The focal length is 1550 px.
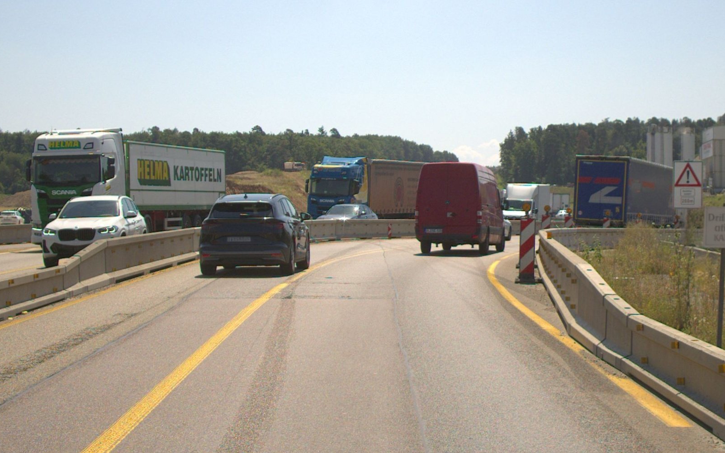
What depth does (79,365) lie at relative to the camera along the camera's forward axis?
13887mm

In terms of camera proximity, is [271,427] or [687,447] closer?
[687,447]

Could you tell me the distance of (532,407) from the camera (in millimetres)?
11242

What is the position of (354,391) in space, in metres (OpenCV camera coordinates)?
(-0.06, 1.27, 12.09)

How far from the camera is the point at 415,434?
9.97 metres

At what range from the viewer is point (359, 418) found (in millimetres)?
10503

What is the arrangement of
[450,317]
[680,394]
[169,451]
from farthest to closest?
[450,317], [680,394], [169,451]

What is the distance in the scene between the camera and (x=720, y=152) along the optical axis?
6437 cm

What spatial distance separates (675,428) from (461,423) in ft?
4.80

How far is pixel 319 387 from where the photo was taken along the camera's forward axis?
1232 centimetres

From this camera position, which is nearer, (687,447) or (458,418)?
(687,447)

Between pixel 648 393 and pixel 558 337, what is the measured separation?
4684 millimetres

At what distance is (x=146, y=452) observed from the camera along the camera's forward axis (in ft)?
29.7

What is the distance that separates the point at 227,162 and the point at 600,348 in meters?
46.9

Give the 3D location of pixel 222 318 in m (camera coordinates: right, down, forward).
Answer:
(-1.73, 1.13, 19.18)

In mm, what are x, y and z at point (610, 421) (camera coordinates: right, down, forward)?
(1717, 1343, 10721)

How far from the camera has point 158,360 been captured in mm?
14204

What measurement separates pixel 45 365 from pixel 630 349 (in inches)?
209

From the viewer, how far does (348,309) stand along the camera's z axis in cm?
2066

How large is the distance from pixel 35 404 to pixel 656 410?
14.8 feet

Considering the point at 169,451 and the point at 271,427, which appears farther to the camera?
the point at 271,427

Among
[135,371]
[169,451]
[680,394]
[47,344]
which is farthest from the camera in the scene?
[47,344]

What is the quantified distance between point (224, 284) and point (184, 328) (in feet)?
28.9
